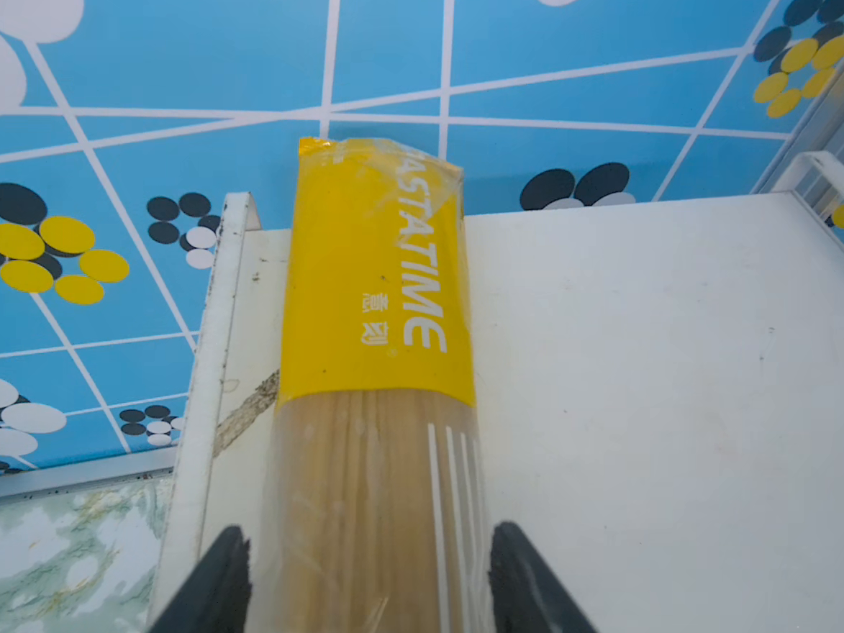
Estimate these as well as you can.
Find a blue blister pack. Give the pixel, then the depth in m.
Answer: no blue blister pack in this image
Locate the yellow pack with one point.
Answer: (376, 273)
